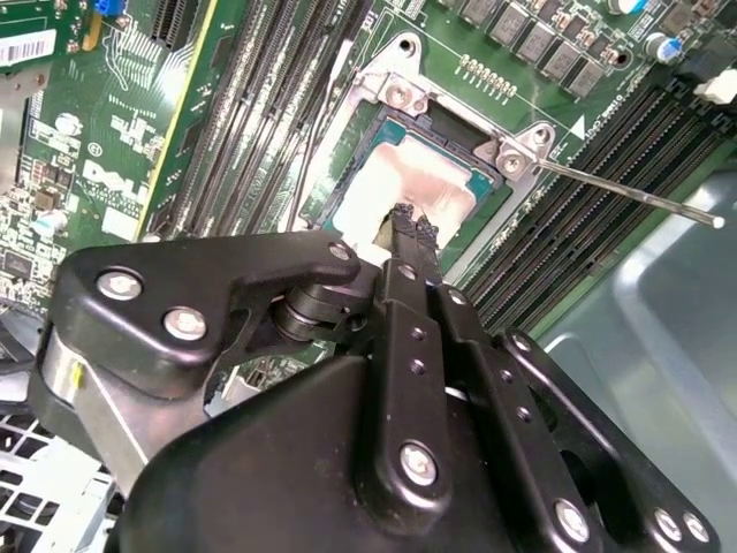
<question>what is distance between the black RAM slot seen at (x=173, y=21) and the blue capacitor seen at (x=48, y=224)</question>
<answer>9.9 centimetres</answer>
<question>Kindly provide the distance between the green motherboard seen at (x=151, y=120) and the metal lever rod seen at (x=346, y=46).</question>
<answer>7.5 centimetres</answer>
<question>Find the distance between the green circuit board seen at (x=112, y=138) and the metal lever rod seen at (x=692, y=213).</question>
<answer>18.2 centimetres</answer>
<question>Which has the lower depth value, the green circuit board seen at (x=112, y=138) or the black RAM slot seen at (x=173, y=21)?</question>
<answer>the black RAM slot</answer>
